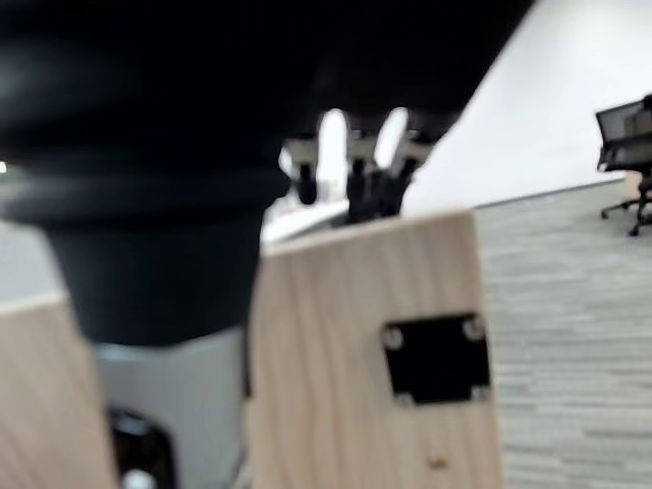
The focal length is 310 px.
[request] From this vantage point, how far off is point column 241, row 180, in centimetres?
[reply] 6.2
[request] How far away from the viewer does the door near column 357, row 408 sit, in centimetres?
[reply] 18.9
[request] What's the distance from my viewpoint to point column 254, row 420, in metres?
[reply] 0.205
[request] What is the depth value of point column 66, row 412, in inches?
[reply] 9.5
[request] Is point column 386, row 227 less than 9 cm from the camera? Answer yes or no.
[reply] No.
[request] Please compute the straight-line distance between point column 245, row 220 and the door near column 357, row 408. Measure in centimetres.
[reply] 16.4
